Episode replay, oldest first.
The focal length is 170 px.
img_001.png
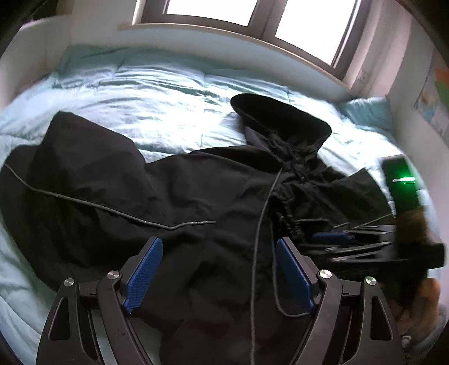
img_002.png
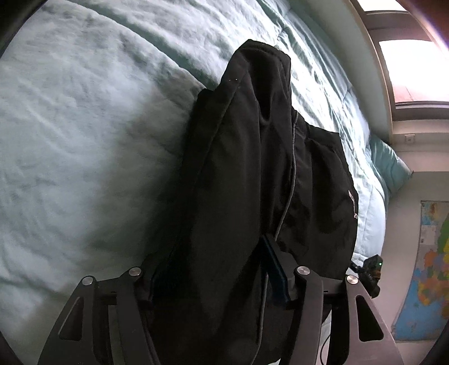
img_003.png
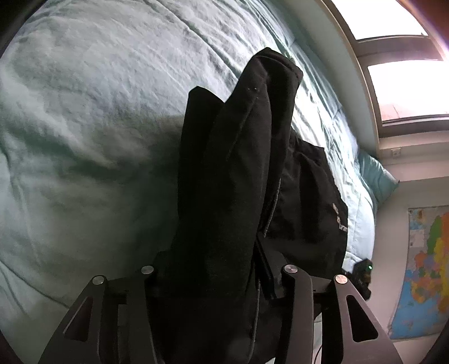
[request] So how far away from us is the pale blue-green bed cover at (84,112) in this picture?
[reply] 8.1 centimeters
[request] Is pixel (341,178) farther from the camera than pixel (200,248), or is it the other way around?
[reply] pixel (341,178)
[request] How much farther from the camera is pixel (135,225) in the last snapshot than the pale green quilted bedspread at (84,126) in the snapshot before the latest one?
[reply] 4.1 centimeters
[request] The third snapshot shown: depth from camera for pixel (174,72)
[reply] 13.1 centimeters
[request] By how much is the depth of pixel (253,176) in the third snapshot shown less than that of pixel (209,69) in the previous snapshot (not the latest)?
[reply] 3.1 centimeters
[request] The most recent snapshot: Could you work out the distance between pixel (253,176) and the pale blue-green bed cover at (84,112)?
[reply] 12.0 centimeters
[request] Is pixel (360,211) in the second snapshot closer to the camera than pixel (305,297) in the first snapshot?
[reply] no
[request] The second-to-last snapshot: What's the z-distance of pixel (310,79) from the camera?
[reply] 27.6 centimeters
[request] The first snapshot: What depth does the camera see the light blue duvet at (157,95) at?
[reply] 37.4 centimeters
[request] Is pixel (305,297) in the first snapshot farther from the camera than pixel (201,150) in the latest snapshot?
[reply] no
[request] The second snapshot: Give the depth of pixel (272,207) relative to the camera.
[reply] 12.6 centimeters
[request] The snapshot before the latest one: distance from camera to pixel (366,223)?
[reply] 55.2 centimeters
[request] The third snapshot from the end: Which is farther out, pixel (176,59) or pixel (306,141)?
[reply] pixel (176,59)
